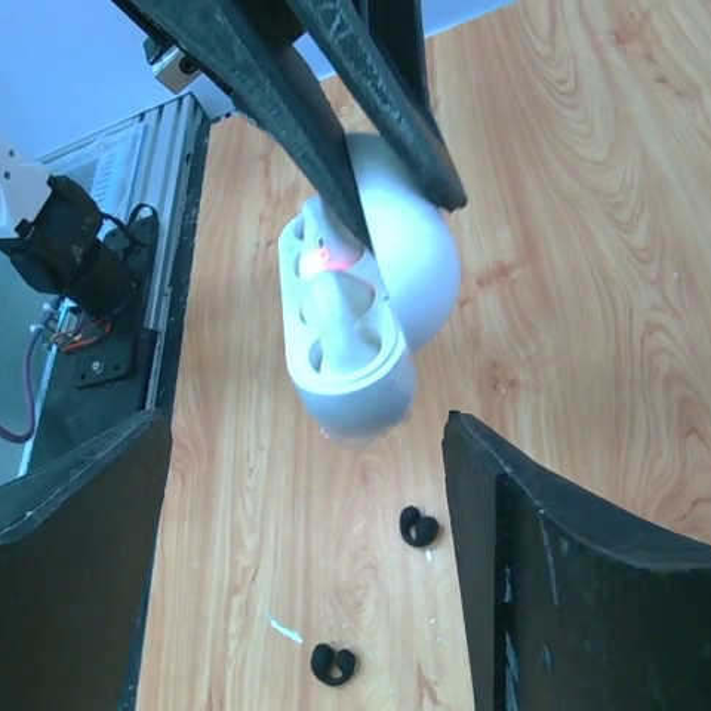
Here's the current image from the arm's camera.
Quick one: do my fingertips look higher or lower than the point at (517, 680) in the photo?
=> The fingertips are higher in the photo.
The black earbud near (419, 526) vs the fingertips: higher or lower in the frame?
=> In the frame, the black earbud near (419, 526) appears lower than the fingertips.
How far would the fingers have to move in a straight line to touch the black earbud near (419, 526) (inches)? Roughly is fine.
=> The fingertips are 11 inches from the black earbud near (419, 526).
